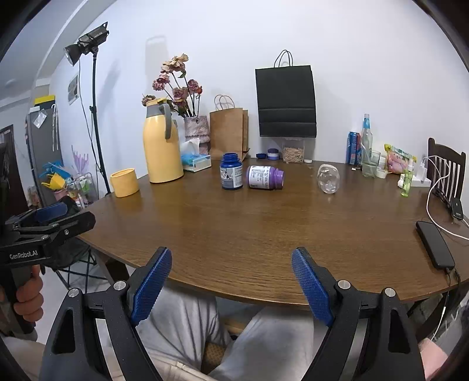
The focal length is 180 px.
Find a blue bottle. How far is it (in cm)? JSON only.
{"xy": [230, 166], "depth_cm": 48.5}
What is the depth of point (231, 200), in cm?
44.7
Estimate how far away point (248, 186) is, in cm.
53.1
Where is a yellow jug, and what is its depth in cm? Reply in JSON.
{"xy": [160, 131], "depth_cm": 55.0}
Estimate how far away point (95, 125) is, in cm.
78.2
